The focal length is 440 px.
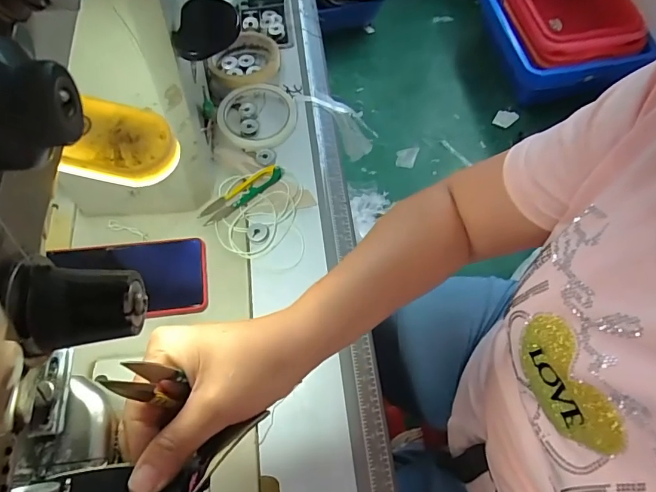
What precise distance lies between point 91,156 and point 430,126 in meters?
1.344

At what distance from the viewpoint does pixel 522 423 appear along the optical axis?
12.44 inches

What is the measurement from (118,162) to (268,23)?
1.668ft

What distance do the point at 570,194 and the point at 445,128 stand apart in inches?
46.50

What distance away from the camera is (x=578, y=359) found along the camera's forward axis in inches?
9.51

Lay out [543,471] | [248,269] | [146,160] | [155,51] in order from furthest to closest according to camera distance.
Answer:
[248,269], [155,51], [543,471], [146,160]

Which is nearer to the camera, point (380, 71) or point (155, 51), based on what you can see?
point (155, 51)

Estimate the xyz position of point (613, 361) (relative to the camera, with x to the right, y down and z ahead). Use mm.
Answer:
(147, 60, 226)

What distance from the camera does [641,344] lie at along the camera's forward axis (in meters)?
0.217

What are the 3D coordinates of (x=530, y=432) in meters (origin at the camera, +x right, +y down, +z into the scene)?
(0.137, 0.126, 0.296)

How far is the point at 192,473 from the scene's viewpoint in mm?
216

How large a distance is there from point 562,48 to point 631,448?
1.275m

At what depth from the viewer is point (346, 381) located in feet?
1.317

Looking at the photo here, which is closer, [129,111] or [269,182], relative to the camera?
[129,111]

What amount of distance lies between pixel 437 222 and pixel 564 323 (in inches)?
5.26

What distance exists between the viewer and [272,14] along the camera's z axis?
0.620 meters

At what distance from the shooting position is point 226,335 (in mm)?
236

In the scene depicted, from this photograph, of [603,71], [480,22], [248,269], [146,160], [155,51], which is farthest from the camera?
[480,22]

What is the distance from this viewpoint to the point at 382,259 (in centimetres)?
33.2

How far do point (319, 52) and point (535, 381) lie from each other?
1.611 feet

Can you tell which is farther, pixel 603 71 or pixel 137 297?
pixel 603 71

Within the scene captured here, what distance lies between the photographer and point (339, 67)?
1554mm

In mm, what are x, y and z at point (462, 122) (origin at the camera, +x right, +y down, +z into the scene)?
(430, -396, 1403)
